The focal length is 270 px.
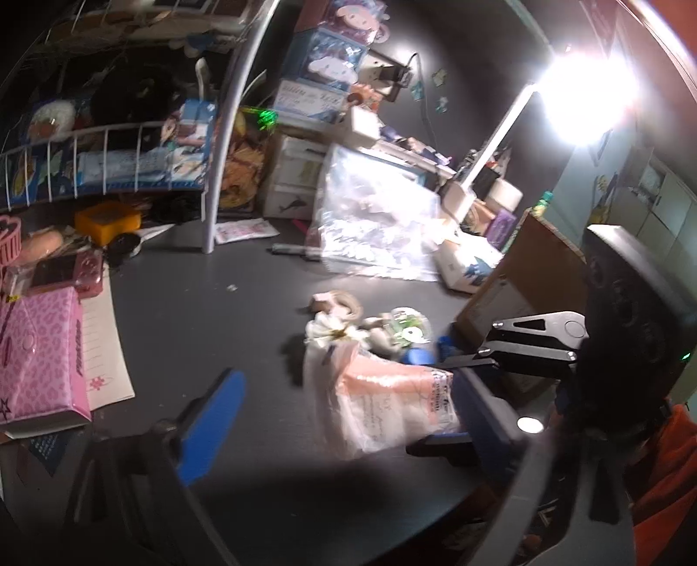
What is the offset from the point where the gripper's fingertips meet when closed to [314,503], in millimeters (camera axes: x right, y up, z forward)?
(-21, -99, 0)

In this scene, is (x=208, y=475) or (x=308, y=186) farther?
(x=308, y=186)

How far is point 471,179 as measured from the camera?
19.81 inches

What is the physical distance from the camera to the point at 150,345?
0.544 feet

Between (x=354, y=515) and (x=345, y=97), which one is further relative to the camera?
(x=345, y=97)

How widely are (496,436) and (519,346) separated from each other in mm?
104

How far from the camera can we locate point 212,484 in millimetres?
117

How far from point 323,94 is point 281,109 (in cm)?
6.2

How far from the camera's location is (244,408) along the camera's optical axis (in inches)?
6.54

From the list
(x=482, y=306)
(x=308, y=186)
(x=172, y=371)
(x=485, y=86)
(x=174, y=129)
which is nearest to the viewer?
(x=172, y=371)

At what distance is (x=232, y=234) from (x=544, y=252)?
35.9 cm

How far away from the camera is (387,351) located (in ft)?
0.794

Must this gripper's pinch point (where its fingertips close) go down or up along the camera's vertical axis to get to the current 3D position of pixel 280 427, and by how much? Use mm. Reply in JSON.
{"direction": "down", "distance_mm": 58}

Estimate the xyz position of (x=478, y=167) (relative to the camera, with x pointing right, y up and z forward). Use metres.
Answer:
(0.282, 0.275, 0.481)

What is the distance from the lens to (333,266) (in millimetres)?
322

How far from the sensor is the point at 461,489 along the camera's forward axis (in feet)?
0.539

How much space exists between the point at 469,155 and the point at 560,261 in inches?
20.54

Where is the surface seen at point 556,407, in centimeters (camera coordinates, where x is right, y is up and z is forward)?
(14.8, -8.0, 13.2)

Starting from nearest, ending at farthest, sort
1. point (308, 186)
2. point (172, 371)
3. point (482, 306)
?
point (172, 371)
point (482, 306)
point (308, 186)

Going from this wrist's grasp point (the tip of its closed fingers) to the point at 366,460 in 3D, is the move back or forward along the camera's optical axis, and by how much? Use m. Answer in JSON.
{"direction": "forward", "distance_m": 0.037}

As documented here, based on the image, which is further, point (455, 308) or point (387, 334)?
point (455, 308)

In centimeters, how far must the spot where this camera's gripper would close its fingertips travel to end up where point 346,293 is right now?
16.0

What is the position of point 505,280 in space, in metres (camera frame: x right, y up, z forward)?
(0.183, 0.016, 0.270)

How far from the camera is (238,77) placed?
6.15 inches

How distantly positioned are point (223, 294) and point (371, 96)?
0.372 m

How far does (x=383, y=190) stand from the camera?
364 mm

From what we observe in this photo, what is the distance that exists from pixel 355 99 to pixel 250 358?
1.296 ft
